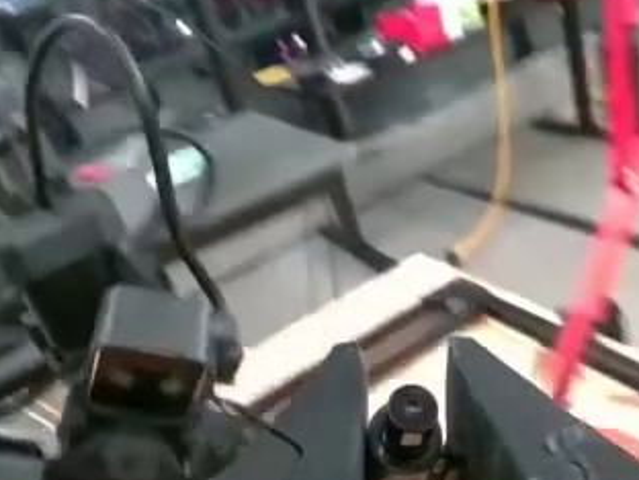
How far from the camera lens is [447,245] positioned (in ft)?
9.16

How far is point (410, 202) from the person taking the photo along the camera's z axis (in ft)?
10.86

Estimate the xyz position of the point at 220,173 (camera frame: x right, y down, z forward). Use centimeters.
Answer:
(-16.1, -10.8, 109.3)

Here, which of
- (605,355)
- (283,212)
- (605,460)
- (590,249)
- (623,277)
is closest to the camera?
(605,460)

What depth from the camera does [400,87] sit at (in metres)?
4.07

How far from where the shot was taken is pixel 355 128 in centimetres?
402.9

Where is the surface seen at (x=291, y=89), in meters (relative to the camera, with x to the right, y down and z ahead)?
(-0.107, -0.590, 2.627)

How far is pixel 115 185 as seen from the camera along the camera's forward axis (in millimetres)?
1204

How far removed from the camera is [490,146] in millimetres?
3637

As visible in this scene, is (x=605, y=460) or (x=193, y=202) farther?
(x=193, y=202)

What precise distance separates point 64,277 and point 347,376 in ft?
0.83

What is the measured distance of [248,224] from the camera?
0.95m

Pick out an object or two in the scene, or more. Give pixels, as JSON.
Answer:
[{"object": "small dark pen", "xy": [400, 431]}]

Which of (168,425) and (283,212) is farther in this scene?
(283,212)

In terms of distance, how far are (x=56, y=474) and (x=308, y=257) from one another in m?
2.85

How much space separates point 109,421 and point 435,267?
2.175 ft

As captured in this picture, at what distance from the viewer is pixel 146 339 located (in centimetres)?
25.4

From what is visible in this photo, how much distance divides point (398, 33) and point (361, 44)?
18.7 centimetres
